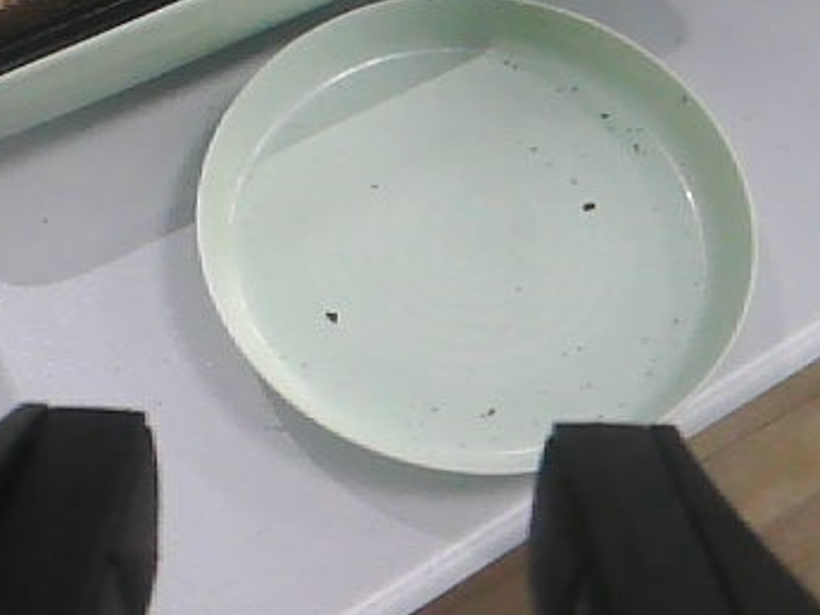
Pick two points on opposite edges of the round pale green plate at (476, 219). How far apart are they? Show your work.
Physical span ≈ 18.2 cm
Opposite edges: (225, 323), (718, 135)
Span in the image = √((718 − 225)² + (323 − 135)²) = 528 px
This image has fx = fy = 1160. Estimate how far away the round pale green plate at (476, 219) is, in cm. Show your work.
Distance = focal length × physical span ÷ span in the image = 1160 × 18.2 ÷ 528 = 40.0 cm
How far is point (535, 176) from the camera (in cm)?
41.3
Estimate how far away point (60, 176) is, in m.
0.42
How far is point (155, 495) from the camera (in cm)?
11.7
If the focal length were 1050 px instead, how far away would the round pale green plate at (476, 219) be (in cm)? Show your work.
Distance = focal length × physical span ÷ span in the image = 1050 × 18.2 ÷ 528 = 36.2 cm
